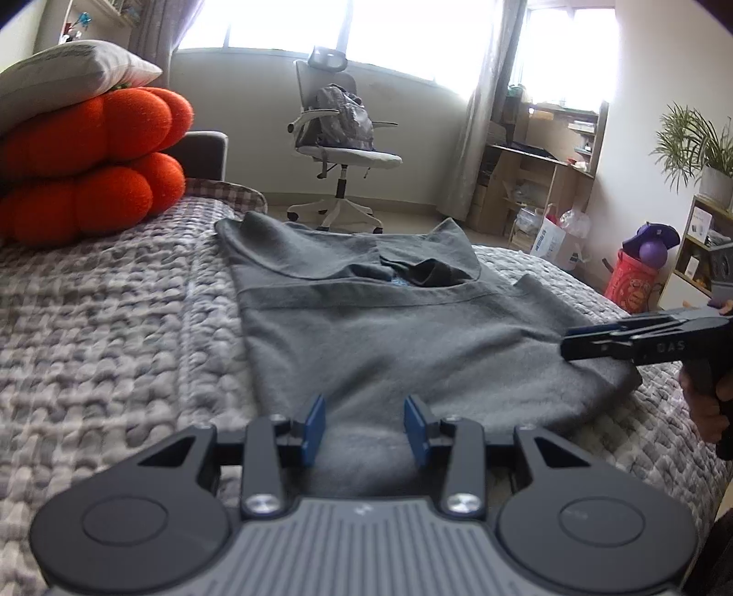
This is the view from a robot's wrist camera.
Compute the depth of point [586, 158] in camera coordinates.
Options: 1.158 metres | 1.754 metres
1.754 metres
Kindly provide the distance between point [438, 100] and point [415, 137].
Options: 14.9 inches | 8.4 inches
14.9 inches
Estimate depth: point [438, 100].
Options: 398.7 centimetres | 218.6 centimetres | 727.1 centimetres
218.6 centimetres
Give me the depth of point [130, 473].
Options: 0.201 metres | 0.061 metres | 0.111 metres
0.061 metres
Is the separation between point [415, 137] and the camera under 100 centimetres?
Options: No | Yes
No
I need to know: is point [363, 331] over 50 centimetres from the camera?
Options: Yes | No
No
